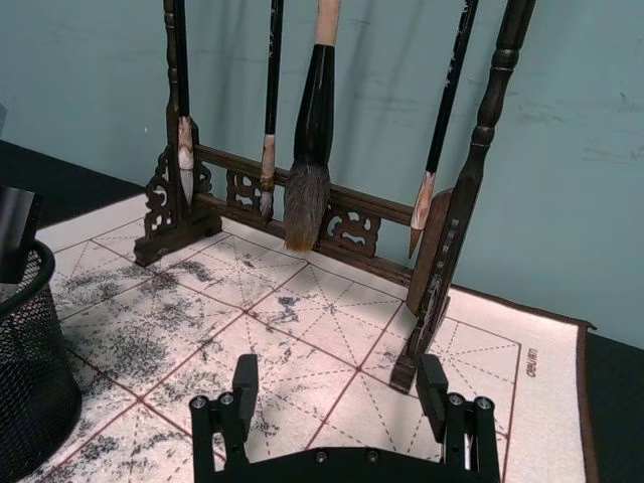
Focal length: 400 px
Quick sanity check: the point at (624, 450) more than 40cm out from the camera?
no
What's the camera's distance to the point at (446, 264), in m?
0.249m
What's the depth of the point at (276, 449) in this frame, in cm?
21.6cm
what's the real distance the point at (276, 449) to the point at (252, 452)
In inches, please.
0.5in
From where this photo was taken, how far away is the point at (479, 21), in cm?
30.5cm
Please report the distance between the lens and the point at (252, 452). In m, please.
0.214m
